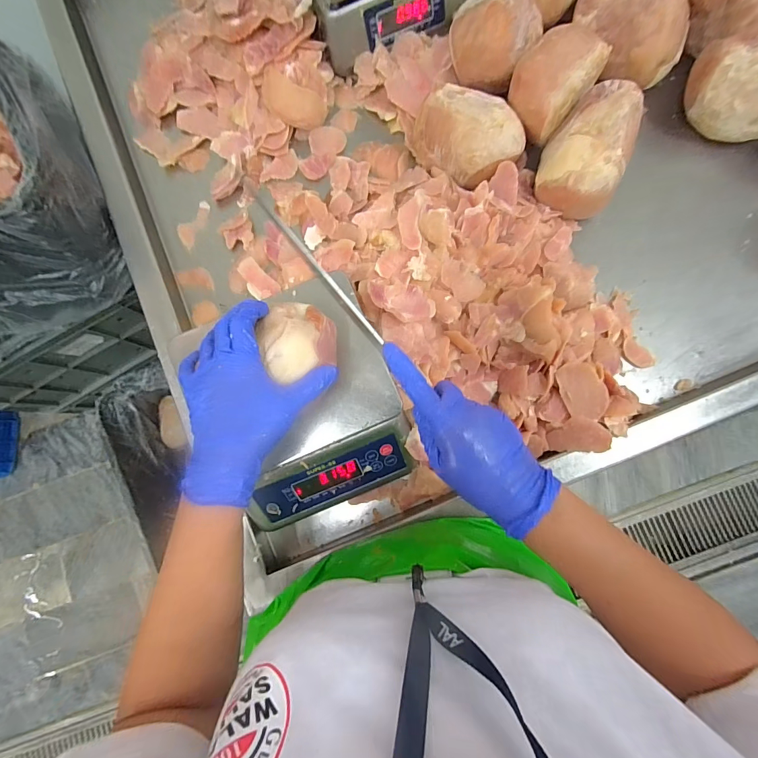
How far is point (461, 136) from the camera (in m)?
0.494
